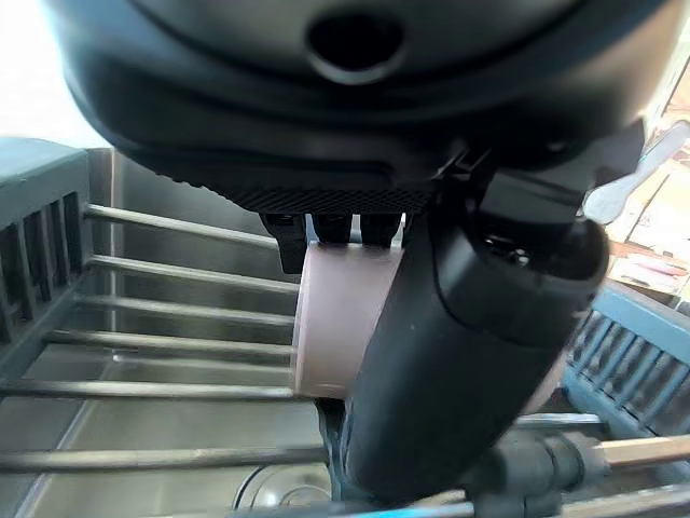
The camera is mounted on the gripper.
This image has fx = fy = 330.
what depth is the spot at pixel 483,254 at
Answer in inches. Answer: It's about 2 in away.
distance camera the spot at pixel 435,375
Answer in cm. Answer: It's about 7 cm away.
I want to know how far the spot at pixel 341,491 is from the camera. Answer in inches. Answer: It's 5 in away.
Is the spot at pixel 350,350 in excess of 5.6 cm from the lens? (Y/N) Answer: Y
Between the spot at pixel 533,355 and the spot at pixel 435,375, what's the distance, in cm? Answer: It comes to 2 cm.
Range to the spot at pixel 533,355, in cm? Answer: 6 cm or so.
